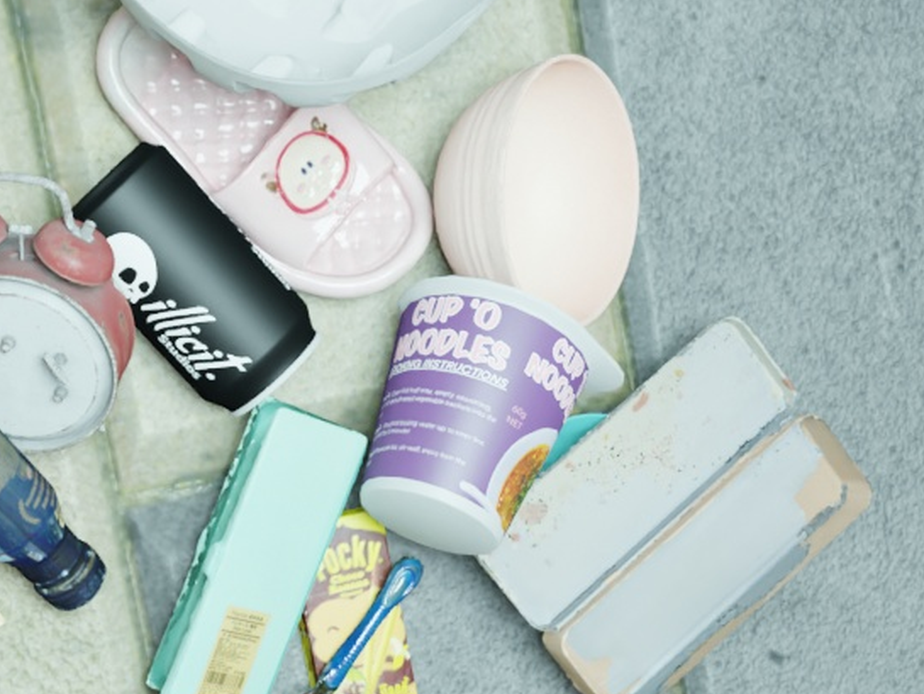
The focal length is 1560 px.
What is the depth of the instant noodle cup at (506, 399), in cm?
87.9
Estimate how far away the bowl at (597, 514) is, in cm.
95.6
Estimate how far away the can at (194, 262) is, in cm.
87.3
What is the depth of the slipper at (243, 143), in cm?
88.8
